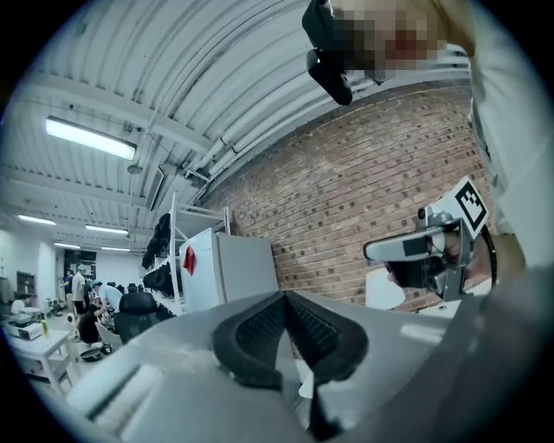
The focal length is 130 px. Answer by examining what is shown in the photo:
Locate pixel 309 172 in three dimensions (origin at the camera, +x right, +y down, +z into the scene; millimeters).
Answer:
(244, -419, 1017)

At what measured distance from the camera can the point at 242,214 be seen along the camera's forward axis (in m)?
1.377

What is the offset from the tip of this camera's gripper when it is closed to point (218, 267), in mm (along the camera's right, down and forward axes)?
(-321, 174, 505)

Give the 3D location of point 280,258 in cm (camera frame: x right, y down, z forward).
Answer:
(1.0, 28.9, 106.1)

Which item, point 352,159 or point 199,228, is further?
point 199,228

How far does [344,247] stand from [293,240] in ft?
1.286

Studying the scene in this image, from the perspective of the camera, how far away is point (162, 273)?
75.0 centimetres

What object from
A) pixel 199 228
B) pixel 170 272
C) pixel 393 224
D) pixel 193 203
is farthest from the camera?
pixel 193 203

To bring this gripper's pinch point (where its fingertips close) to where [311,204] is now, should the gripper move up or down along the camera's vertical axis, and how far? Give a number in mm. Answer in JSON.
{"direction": "up", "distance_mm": 198}

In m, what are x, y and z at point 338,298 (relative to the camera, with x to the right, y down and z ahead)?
(0.402, 0.508, 0.774)

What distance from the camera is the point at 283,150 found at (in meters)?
1.200

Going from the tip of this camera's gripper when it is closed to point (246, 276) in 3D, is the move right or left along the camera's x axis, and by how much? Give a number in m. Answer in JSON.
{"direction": "left", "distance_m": 0.209}

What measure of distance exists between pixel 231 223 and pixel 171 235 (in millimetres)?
668

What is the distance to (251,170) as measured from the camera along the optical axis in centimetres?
140.6

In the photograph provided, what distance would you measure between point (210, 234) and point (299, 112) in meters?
1.222

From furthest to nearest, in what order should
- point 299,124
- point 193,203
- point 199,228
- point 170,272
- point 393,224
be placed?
point 193,203, point 199,228, point 299,124, point 170,272, point 393,224

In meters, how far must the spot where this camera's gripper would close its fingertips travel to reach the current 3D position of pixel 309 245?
0.868

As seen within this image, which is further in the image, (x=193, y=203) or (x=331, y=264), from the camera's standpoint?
(x=193, y=203)

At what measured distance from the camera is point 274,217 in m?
1.144

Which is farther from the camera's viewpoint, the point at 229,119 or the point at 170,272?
the point at 229,119

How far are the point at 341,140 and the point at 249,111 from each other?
0.833 m

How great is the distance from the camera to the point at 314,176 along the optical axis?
98.9cm

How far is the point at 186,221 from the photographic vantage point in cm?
119.8

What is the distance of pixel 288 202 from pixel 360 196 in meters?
0.555

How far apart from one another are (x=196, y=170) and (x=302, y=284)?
1774mm

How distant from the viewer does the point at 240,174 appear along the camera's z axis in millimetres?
1510

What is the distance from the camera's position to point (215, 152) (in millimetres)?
1228
